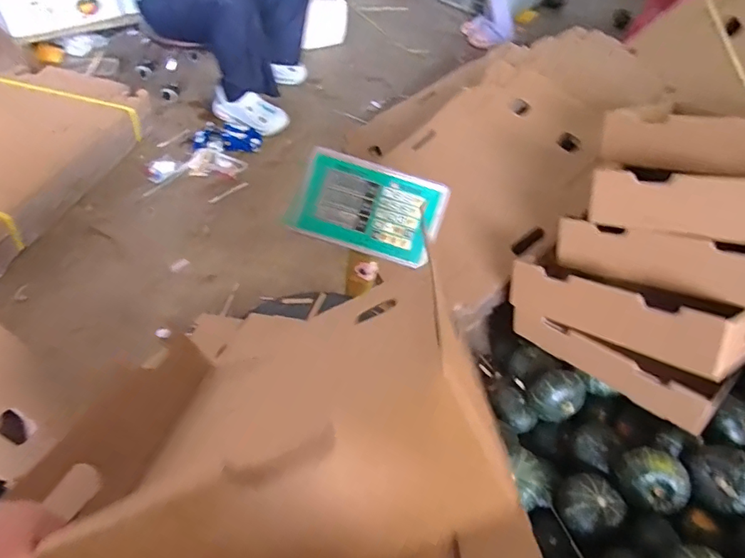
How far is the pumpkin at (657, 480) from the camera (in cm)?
74.5
